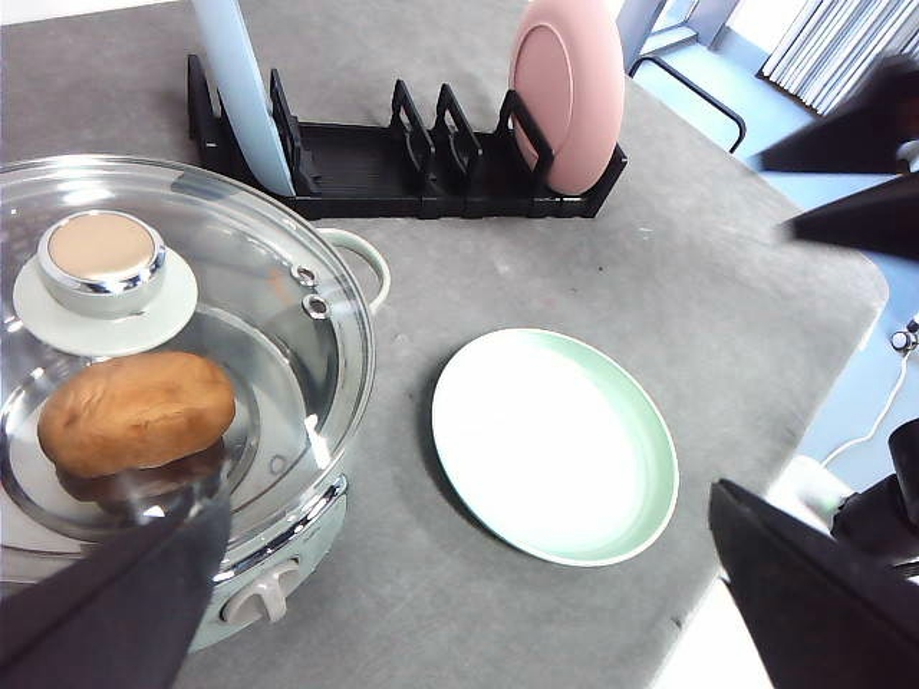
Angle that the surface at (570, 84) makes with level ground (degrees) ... 81
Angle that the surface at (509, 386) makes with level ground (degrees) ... 2
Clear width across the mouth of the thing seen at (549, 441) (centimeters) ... 20.0
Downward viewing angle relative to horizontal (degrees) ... 48
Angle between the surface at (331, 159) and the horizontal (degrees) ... 0
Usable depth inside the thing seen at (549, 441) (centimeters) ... 1.5
